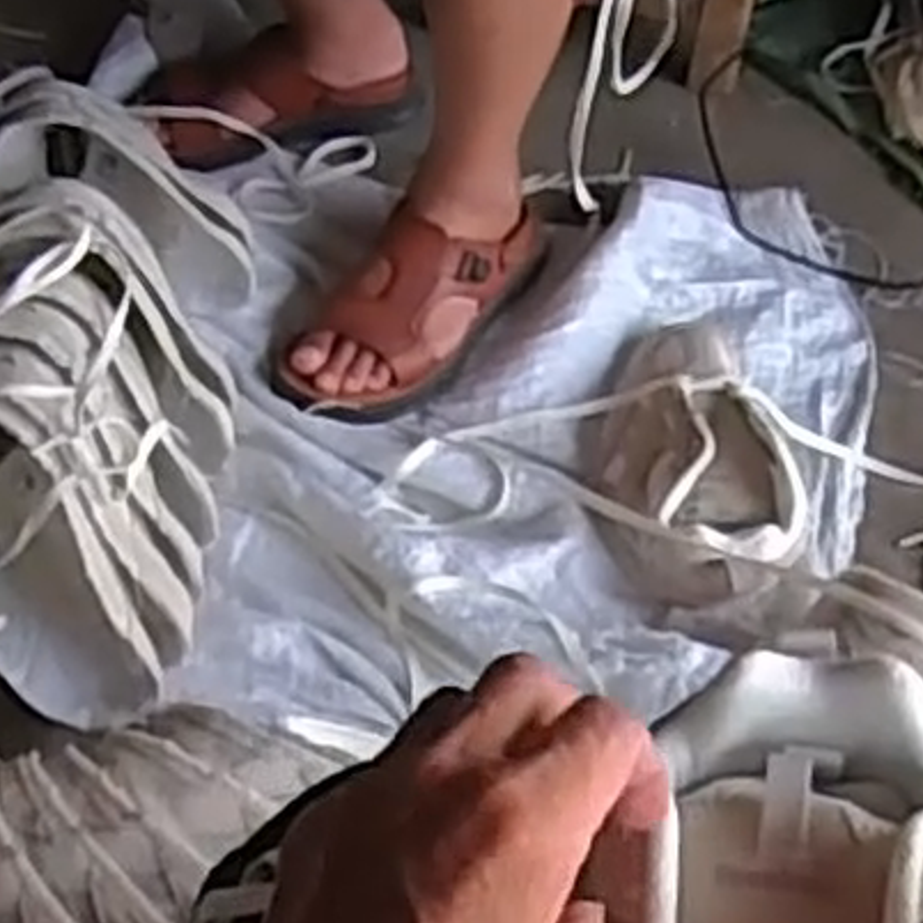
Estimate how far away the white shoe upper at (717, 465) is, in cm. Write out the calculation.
Edges: (630, 346), (776, 636)
True span ≈ 25.4 cm
Apparent span = √((776 − 630)² + (636 − 346)²) = 325 px
Focal length ≈ 1540 px
Depth = focal length × true span / apparent span = 1540 × 25.4 / 325 = 120.4 cm
